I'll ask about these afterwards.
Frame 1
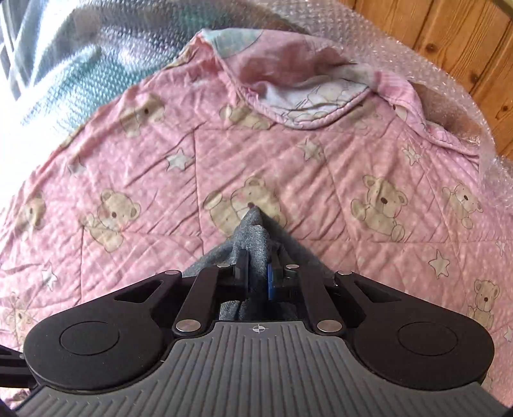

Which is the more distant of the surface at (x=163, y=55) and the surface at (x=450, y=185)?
the surface at (x=163, y=55)
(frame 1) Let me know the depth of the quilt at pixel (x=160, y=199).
about 22.1 cm
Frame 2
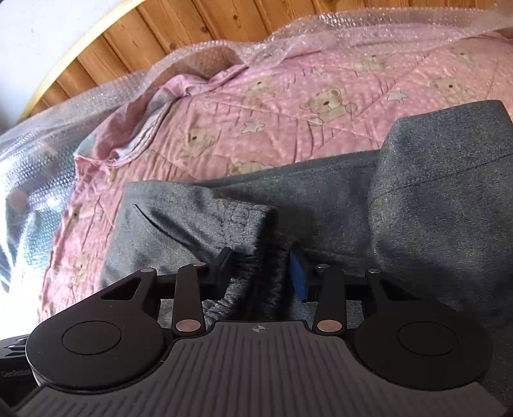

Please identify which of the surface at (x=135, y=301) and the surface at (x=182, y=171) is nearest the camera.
the surface at (x=135, y=301)
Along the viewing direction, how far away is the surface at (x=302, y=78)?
about 31.3 cm
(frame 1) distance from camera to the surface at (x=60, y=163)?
about 23.6 cm
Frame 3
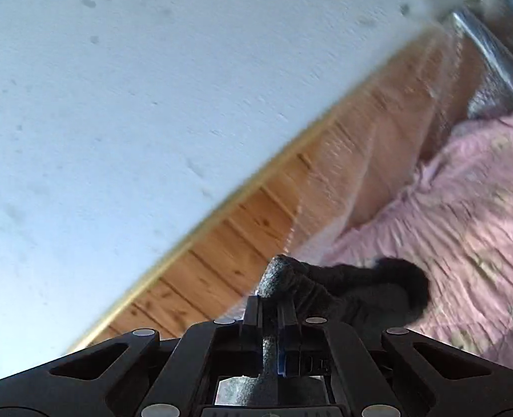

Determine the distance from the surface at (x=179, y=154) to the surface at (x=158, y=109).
about 8.7 cm
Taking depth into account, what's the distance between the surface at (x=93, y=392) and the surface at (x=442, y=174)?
about 68.8 cm
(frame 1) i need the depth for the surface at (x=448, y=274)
about 18.7 cm
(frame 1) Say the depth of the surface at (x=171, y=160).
about 24.1 cm
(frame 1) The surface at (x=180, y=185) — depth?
about 22.8 cm
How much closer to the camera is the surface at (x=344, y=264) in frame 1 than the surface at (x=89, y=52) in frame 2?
7.9 cm
